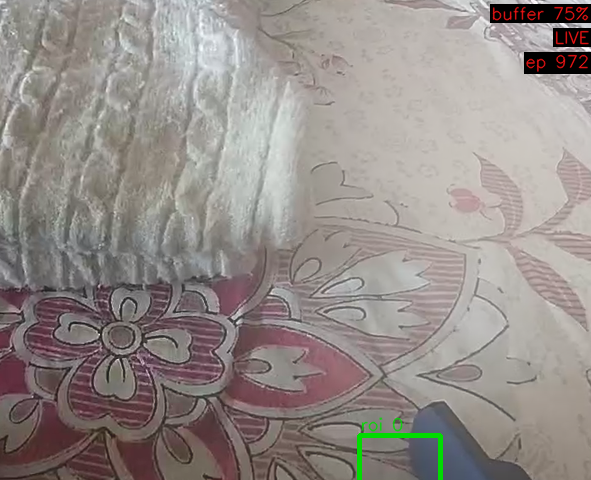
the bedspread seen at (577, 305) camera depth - 5.7 inches
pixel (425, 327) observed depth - 5.2 inches
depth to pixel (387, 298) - 5.4 inches
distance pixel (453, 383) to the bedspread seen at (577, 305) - 2.1 inches
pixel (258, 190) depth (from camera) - 4.1 inches
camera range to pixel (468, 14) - 10.4 inches
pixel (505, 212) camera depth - 6.5 inches
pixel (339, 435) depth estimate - 4.4 inches
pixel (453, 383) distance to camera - 4.9 inches
